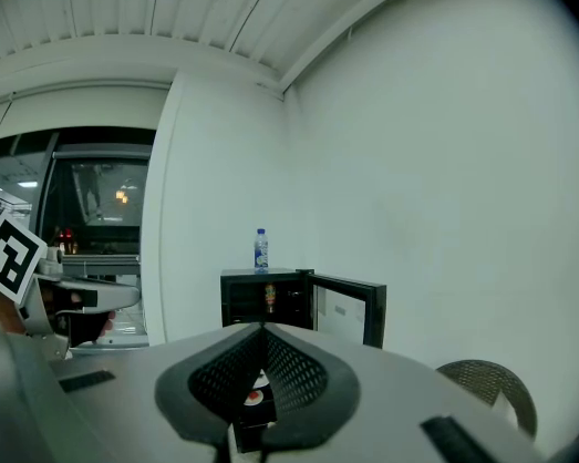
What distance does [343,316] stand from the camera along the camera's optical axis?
0.469 meters

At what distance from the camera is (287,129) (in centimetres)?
141.2

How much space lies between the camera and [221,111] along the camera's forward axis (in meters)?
1.068

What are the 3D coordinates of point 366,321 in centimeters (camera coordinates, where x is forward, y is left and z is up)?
(33.9, -18.1, -20.0)

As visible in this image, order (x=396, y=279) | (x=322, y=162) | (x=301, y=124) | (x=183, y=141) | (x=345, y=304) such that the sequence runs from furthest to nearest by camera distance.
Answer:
(x=301, y=124) → (x=322, y=162) → (x=183, y=141) → (x=396, y=279) → (x=345, y=304)

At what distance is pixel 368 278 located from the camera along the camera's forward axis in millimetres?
862

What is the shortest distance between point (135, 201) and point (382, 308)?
56.60 inches

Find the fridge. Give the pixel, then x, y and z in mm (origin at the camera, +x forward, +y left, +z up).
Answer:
(265, 297), at (807, 119, -336)

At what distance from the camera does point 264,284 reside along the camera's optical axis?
821 mm

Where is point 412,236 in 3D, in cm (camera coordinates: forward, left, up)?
(69.9, -56.7, -1.6)

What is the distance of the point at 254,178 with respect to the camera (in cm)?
113.7

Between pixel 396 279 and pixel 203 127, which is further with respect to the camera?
pixel 203 127

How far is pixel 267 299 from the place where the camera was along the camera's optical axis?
2.592ft

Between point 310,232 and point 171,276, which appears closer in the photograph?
point 171,276

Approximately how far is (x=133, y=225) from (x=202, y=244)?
572 millimetres

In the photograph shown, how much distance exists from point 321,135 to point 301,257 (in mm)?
914

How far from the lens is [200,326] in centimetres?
78.4

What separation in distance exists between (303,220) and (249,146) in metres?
0.683
